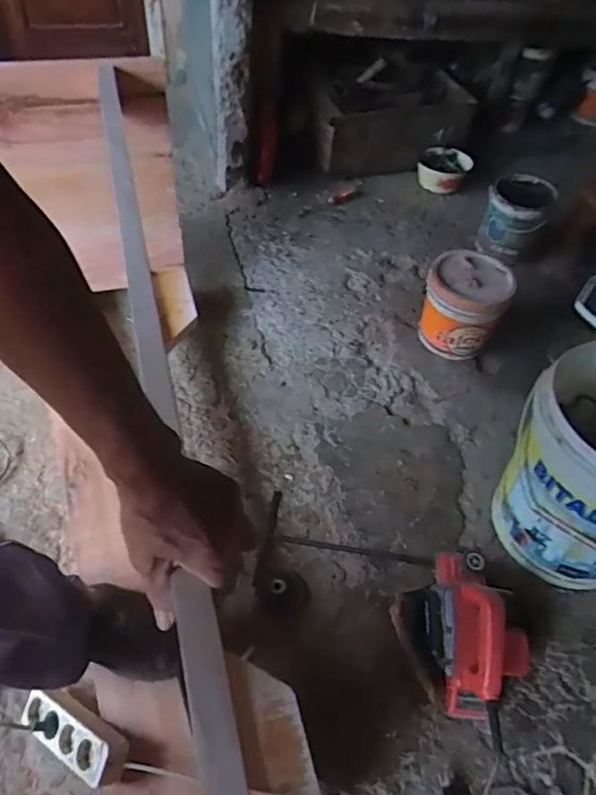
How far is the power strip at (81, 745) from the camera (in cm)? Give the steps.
Edges: (28, 696), (122, 774)
Actual span: about 17.7 cm
Apparent span = sqrt((122 - 28)^2 + (774 - 696)^2) = 122 px
Focal length: about 570 px
Depth = focal length * actual span / apparent span = 570 * 17.7 / 122 = 82.7 cm
